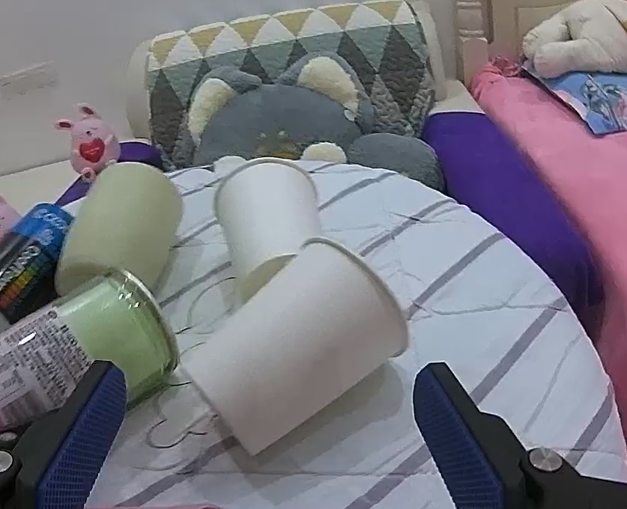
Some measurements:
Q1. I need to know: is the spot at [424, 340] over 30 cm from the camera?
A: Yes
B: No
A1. B

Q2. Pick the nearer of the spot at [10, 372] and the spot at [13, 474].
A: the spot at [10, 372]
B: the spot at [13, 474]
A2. B

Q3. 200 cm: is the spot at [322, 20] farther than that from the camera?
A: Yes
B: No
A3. B

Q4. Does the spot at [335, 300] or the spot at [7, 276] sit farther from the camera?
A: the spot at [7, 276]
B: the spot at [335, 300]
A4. A

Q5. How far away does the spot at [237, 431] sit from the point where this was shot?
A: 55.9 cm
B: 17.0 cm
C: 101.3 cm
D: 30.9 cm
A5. B

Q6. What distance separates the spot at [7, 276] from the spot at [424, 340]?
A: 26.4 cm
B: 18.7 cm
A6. A

